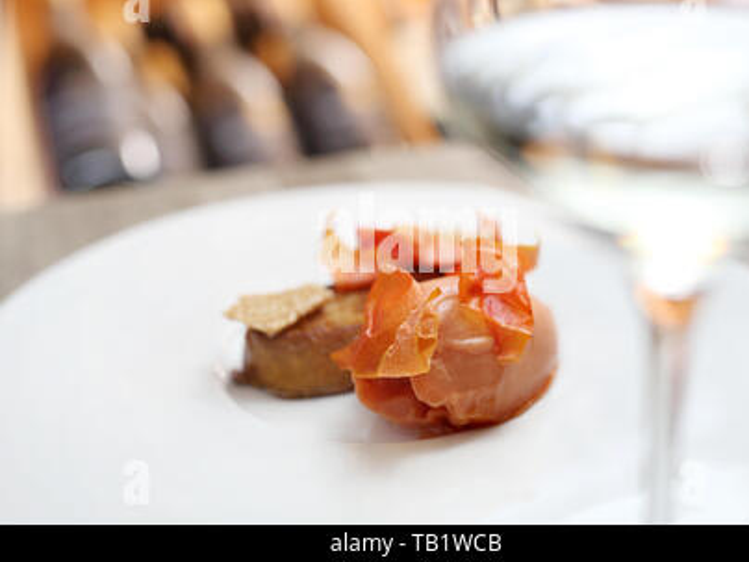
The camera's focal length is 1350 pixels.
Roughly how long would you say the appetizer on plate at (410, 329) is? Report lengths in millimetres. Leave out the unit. 110
